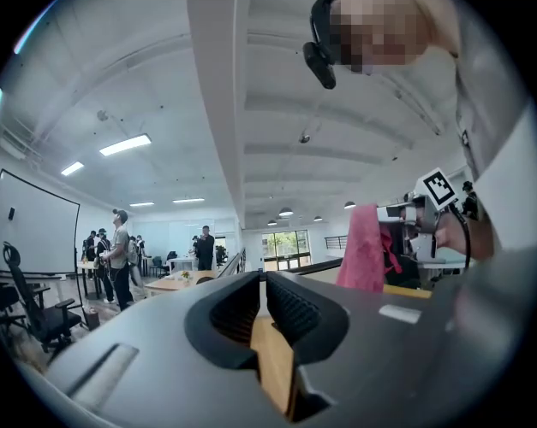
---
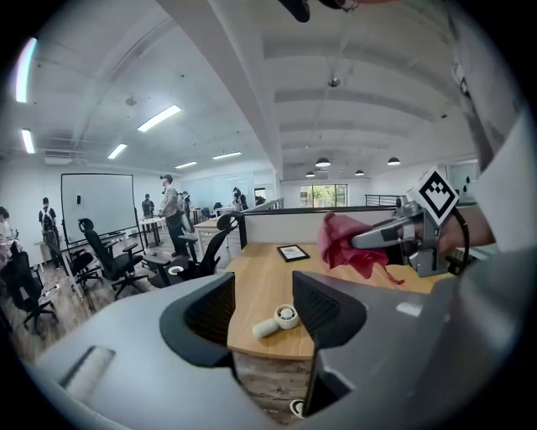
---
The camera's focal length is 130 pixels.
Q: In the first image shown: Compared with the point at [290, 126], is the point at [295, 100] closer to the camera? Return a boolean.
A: True
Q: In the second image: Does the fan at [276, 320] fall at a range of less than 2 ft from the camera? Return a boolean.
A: True
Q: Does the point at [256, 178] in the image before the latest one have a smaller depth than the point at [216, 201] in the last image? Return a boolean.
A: True
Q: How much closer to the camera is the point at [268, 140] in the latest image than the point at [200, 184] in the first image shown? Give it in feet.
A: 8.2
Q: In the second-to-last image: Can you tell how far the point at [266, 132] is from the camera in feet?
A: 9.6
